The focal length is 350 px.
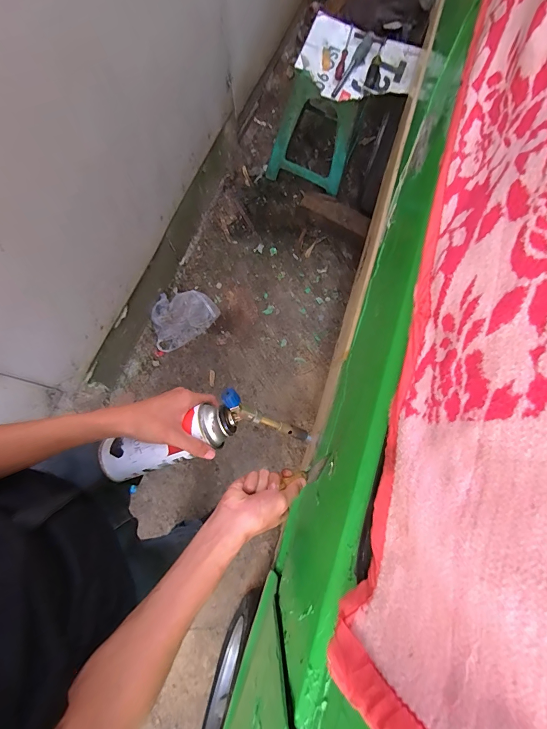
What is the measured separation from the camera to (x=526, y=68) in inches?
13.57

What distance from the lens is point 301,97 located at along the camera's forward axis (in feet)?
3.703

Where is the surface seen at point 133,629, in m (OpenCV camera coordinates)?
(-0.147, 0.278, 0.362)

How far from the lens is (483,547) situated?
0.204m

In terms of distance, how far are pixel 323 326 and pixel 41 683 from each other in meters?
1.257

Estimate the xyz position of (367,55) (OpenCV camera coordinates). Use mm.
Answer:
(288, -951, 1063)

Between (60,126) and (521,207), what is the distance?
0.797 metres

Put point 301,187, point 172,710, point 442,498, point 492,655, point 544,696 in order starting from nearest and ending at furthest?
point 544,696 → point 492,655 → point 442,498 → point 172,710 → point 301,187

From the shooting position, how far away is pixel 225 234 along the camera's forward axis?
4.793 ft

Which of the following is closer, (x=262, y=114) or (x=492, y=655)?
(x=492, y=655)

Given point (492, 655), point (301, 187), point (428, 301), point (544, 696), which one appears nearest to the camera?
point (544, 696)

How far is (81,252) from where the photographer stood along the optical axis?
0.872m

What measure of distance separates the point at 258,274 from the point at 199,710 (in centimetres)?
156.9

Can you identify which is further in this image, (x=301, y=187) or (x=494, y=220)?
(x=301, y=187)

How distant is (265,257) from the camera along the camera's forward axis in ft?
4.774

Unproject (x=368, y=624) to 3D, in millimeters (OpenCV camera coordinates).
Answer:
(78, 215, 285)

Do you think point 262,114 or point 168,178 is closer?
point 168,178

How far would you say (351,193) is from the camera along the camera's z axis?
59.41 inches

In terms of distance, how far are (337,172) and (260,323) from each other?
0.659m

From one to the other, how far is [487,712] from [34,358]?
0.957m

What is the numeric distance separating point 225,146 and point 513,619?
1554 millimetres

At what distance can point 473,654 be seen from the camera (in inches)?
7.59

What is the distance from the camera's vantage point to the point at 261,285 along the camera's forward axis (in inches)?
56.39
